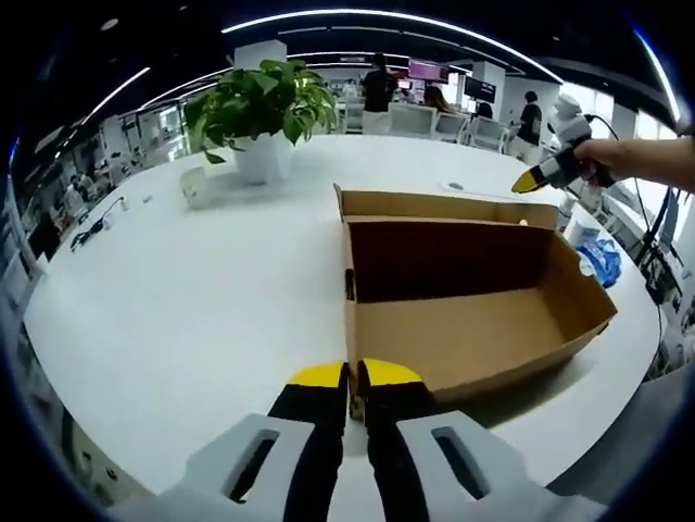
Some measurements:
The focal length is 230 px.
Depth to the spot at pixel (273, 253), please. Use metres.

Maybe 0.311 m.

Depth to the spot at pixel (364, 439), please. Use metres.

Maybe 0.143 m.

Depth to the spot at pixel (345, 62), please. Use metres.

Maybe 4.553 m.

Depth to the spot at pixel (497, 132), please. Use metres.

Maybe 2.410 m.

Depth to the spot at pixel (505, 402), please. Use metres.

Maybe 0.154 m.

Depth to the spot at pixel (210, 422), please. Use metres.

Maybe 0.137 m.

